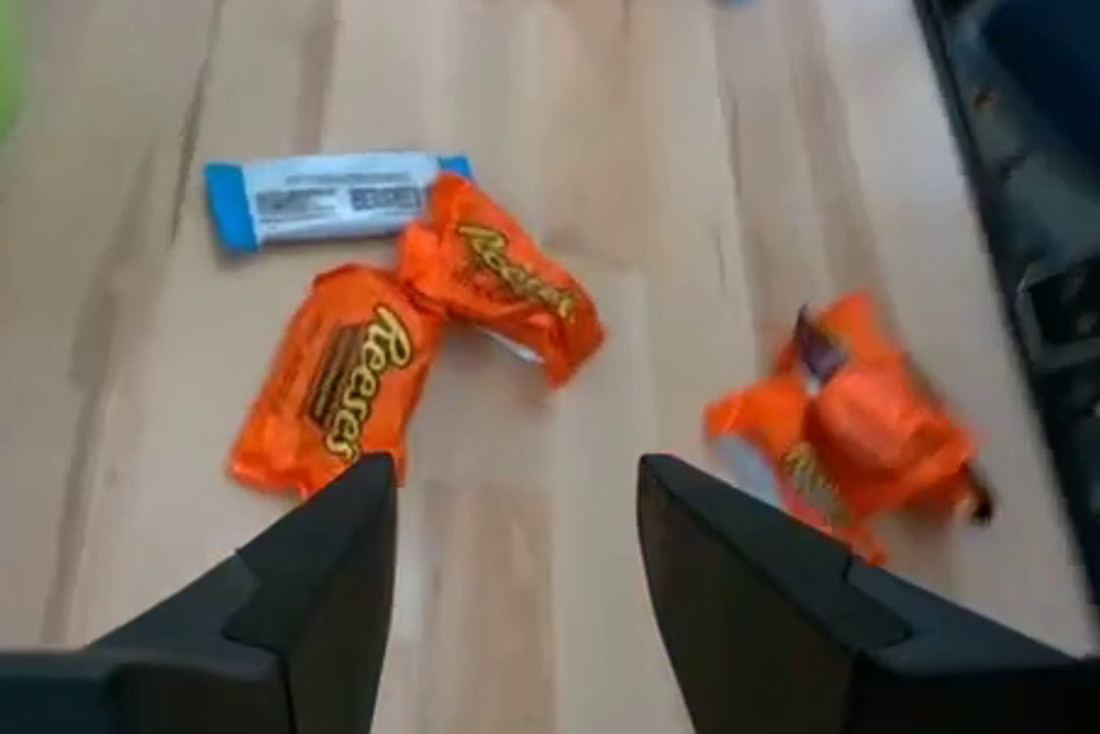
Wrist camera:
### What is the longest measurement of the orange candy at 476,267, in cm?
7.5

